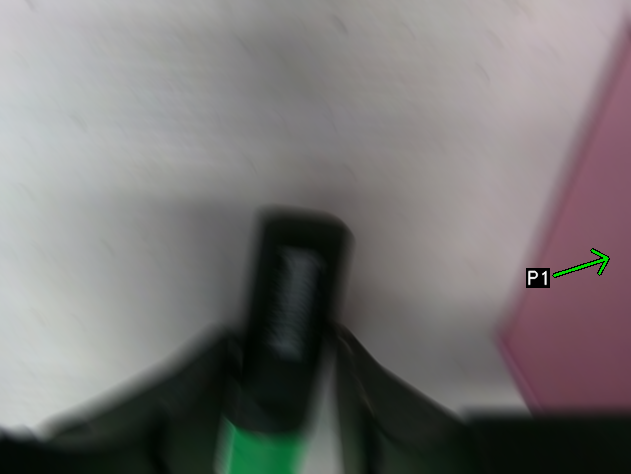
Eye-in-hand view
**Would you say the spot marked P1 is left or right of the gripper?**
right

